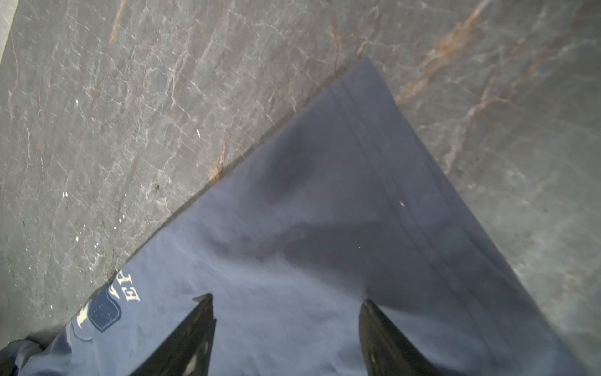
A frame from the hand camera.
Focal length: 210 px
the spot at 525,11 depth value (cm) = 9.5
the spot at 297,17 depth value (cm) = 13.3
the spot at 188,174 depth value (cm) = 17.9
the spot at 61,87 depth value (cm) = 24.0
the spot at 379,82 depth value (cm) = 11.9
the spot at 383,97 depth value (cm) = 11.8
